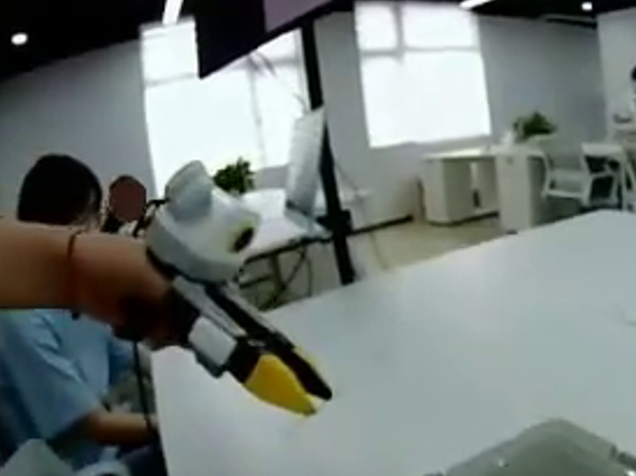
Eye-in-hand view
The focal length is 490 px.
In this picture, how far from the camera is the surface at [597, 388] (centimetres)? I'd say 41.3 cm.
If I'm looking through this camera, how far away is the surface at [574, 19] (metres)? 5.664 m, roughly.
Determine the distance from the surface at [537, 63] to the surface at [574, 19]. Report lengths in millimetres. It's about 968 mm.
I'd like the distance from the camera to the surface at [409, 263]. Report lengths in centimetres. Roughly 383.5 cm from the viewpoint.
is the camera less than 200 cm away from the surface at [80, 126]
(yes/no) No
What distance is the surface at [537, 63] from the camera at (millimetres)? Its depth is about 5707 mm.
